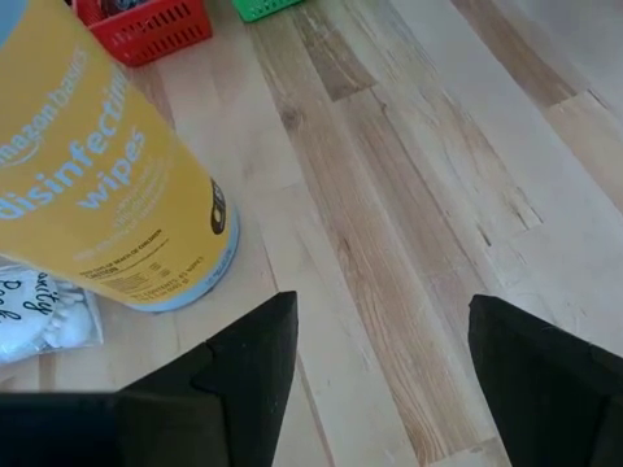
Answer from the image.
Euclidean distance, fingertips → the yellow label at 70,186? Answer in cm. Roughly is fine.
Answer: 14 cm
